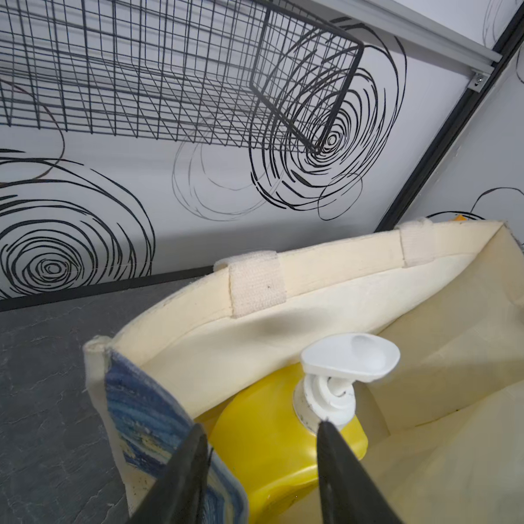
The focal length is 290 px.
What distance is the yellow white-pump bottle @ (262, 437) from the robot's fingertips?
Estimated at 0.107 meters.
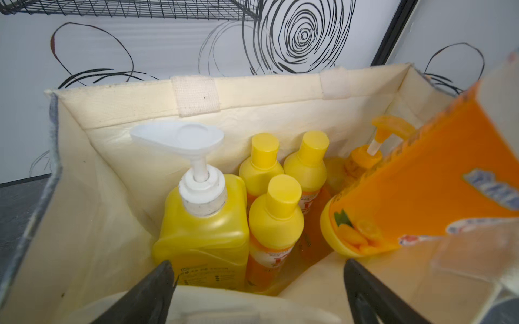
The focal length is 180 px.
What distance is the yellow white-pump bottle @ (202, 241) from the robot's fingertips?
Estimated at 0.064 meters.
